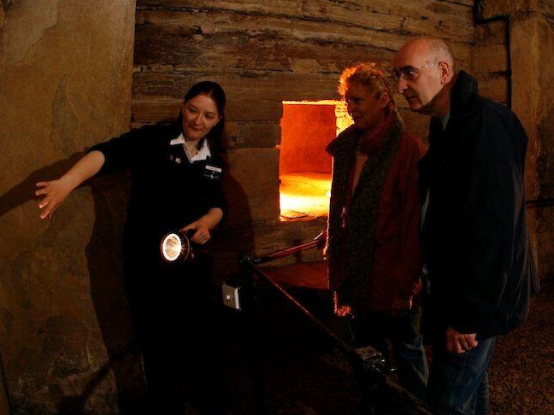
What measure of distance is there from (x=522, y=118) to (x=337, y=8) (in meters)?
2.26

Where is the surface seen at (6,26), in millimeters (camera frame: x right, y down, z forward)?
(-1467, -1030, 3250)

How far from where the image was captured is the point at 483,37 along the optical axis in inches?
211

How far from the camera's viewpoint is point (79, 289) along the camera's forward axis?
355 centimetres

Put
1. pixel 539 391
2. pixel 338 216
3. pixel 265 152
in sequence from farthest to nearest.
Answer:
1. pixel 265 152
2. pixel 539 391
3. pixel 338 216

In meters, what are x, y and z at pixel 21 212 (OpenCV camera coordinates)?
(-1.40, 0.00, 3.41)

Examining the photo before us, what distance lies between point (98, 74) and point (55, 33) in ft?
1.04

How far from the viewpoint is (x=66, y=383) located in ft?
11.9

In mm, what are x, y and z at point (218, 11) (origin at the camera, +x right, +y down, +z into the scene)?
(-424, -1495, 4111)

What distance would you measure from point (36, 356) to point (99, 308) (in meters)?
0.41

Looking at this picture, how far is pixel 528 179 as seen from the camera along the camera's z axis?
5250 mm

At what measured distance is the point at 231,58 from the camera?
4204 mm

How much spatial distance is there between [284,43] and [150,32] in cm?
103

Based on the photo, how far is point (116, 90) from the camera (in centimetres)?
348

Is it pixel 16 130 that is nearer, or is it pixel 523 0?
pixel 16 130

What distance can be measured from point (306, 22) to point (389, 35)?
0.89 metres

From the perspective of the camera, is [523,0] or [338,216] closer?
[338,216]

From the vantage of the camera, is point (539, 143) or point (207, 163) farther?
point (539, 143)

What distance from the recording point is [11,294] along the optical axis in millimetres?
3482

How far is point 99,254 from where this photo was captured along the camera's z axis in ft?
11.6

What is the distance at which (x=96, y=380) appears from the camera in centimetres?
365

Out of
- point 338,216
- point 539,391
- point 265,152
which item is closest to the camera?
point 338,216

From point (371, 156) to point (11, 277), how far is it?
7.15 ft
